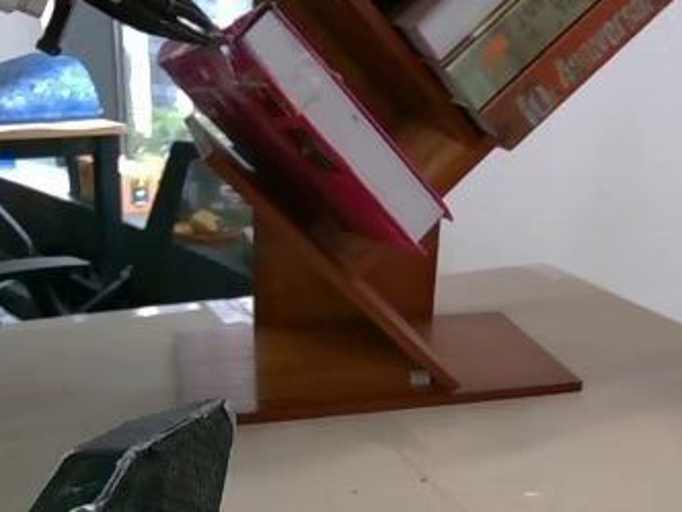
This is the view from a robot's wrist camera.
Camera-to-spot at pixel (374, 488) range?
452 millimeters
Camera-to-spot at pixel (263, 305) range?
674 millimeters
Camera-to-spot at pixel (574, 305) range?
765 millimeters
Camera-to-spot at pixel (407, 459) range?
483 millimeters
Camera-to-spot at pixel (648, 311) range?
745 millimeters
Camera-to-spot at pixel (140, 23) range?
509 millimeters
Give me the direct distance from the spot at pixel (140, 23) to the spot at pixel (374, 488).
305 millimeters
In the actual world, the spot at pixel (192, 40) is how far from the spot at pixel (648, 311)?
481 millimeters
